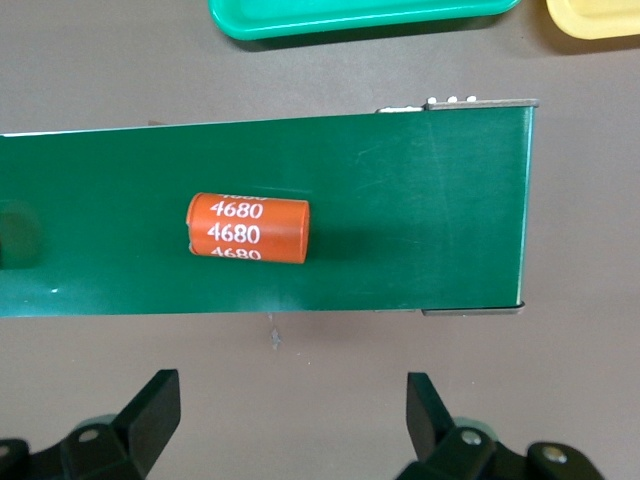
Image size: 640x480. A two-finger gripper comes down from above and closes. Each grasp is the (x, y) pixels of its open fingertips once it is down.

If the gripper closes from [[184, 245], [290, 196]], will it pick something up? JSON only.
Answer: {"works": false, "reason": "finger_hits_object"}

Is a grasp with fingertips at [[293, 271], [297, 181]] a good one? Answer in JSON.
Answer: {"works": true}

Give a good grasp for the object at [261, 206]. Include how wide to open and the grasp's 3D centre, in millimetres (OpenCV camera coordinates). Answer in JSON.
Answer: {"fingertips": [[252, 266], [255, 179]], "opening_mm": 65, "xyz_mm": [-50, -13, 283]}

